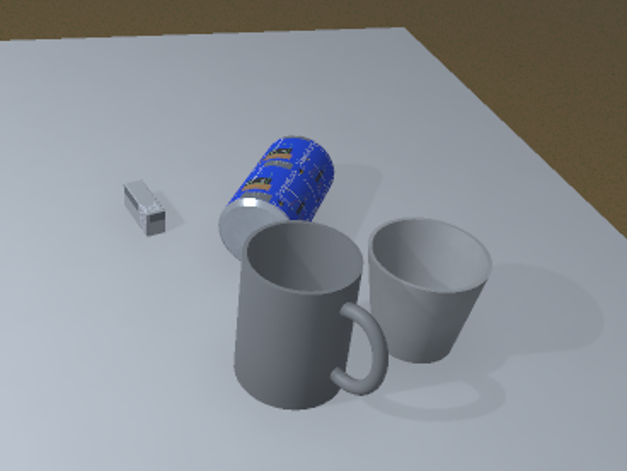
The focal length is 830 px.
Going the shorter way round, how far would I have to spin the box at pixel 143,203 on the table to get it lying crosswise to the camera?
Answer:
58 degrees.
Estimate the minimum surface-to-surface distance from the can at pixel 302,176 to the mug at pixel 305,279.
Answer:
58 millimetres.
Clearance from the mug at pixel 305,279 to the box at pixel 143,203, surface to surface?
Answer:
144 millimetres.
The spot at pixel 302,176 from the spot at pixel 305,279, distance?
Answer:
123 millimetres.
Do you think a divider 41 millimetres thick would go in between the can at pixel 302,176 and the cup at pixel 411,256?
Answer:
Yep.
